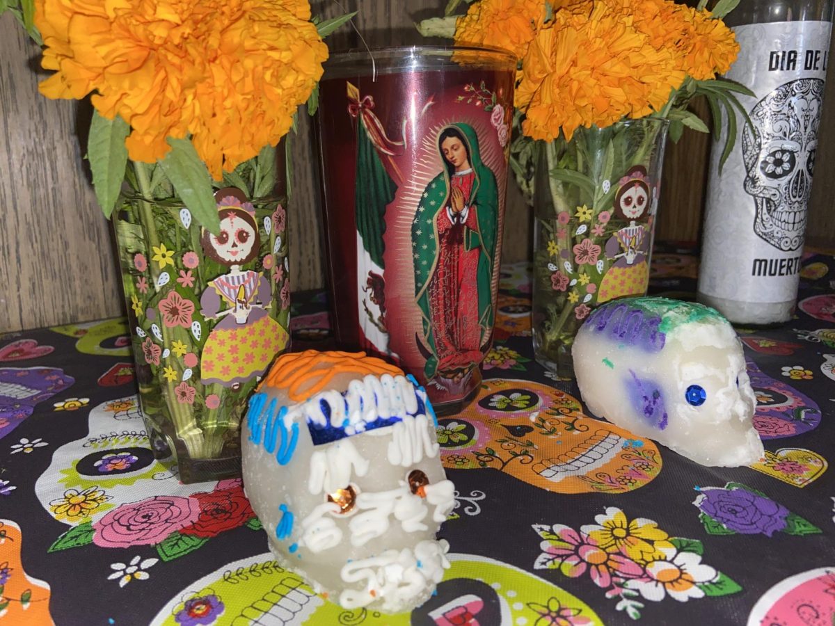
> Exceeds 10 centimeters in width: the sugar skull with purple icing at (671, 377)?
No.
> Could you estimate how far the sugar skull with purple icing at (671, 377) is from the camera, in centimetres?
36.3 centimeters.
